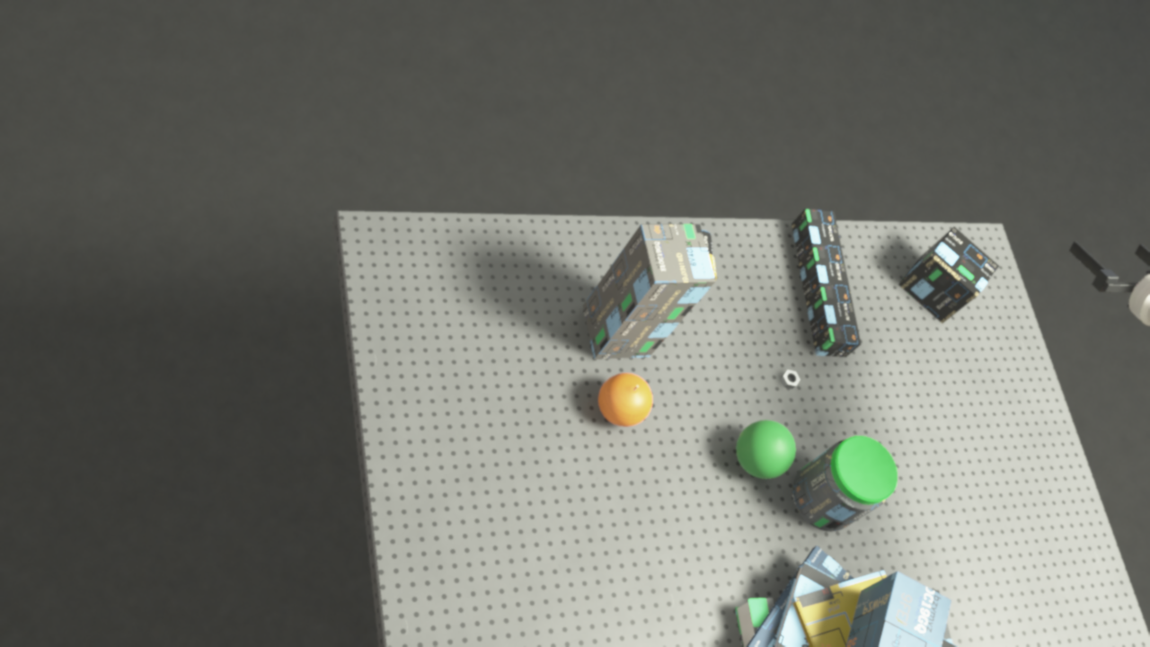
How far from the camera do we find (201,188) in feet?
7.972

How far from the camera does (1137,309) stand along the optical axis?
128.6 cm

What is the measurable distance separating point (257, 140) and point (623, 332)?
1.355 metres

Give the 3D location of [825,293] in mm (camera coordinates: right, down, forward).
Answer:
(310, -37, 1570)

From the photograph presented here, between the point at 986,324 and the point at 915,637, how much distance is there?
21.98 inches

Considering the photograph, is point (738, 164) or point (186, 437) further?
point (738, 164)

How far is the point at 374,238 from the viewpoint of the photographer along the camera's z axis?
1.443 metres

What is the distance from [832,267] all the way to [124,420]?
1.269 m

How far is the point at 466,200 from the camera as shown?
102.94 inches

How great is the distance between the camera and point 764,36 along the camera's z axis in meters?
3.117

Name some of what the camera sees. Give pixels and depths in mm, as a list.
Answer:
- nut (787,382): 1527 mm

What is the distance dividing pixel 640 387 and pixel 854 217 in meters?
1.677

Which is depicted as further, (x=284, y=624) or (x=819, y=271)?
(x=284, y=624)

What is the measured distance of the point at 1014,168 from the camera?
3196mm

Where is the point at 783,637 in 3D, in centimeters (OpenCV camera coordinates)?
(21.7, 32.7, 131.8)

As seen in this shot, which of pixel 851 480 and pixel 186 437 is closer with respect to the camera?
pixel 851 480

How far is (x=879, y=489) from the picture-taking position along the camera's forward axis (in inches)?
54.51

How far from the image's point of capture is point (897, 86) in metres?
3.192
